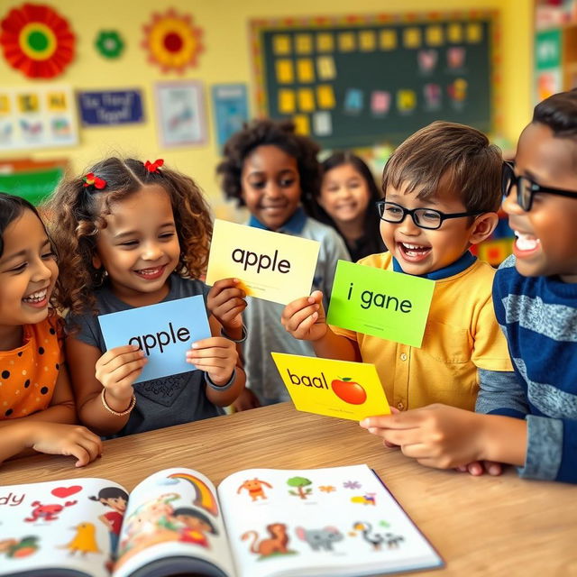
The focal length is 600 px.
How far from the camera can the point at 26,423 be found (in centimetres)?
105

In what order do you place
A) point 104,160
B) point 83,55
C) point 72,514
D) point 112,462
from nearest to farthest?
1. point 72,514
2. point 112,462
3. point 104,160
4. point 83,55

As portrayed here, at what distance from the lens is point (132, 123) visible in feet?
14.6

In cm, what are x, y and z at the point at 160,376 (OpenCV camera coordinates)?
(-23, 16, 110)

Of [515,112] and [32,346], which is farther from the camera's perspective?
[515,112]

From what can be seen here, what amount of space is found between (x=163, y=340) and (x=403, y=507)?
515mm

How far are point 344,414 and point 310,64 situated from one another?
431 cm

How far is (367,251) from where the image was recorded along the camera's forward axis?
2346 millimetres

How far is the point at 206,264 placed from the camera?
153cm

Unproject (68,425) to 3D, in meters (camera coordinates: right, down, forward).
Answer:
(-0.40, 0.25, 1.09)

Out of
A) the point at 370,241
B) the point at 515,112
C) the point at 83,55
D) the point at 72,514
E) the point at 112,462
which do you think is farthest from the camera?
the point at 515,112

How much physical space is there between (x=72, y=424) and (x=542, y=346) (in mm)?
880

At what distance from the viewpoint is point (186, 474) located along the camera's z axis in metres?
0.90

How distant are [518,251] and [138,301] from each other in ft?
2.72

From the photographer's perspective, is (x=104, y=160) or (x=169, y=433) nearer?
(x=169, y=433)

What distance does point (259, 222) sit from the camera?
6.81 feet

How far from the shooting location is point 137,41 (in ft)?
14.2

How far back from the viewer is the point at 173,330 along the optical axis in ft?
3.64

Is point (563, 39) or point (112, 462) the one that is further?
point (563, 39)

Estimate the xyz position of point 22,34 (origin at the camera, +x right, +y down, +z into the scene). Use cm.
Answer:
(-181, -173, 410)

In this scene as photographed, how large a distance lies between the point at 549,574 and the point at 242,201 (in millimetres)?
1902

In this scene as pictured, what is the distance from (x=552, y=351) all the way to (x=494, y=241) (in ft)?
12.1

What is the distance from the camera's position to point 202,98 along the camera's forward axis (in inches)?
179
